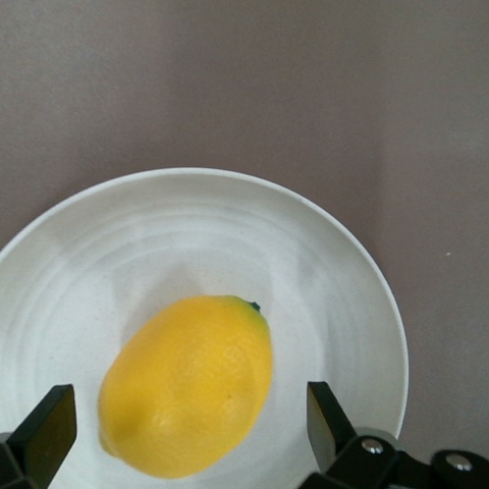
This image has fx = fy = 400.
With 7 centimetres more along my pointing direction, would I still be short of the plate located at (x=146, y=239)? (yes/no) no
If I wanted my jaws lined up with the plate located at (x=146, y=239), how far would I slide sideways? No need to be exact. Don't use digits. left by two centimetres
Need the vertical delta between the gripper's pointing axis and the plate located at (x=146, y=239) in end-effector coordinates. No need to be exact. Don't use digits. up by six centimetres
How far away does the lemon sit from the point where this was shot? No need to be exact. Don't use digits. fifteen centimetres
